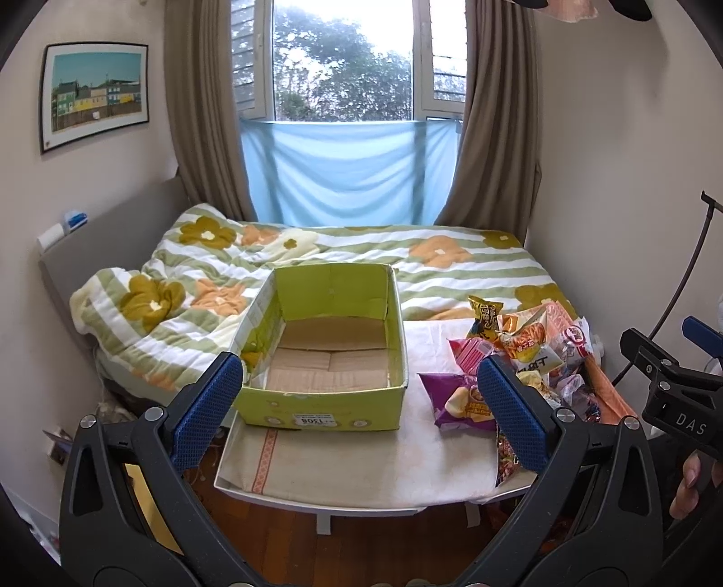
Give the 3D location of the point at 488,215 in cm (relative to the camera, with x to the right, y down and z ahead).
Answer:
(74.9, -36.9, 147.4)

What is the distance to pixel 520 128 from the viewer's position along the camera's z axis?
44.22 inches

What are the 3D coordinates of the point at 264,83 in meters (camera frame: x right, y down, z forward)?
(-0.573, -1.157, 1.276)

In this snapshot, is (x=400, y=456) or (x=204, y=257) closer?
(x=400, y=456)

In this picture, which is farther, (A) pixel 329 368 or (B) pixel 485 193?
(B) pixel 485 193

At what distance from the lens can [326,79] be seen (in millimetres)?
1295

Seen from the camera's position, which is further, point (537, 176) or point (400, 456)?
point (537, 176)

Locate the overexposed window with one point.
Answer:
(346, 59)

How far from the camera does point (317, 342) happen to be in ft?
1.816

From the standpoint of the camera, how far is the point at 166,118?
1136 millimetres

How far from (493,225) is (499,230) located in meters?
0.059

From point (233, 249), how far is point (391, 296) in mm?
999

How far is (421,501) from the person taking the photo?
277mm

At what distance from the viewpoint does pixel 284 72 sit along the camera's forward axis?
4.161 feet

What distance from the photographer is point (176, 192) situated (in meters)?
1.267

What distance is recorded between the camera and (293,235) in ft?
4.444

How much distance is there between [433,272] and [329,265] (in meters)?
0.666

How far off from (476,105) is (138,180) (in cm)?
174.4
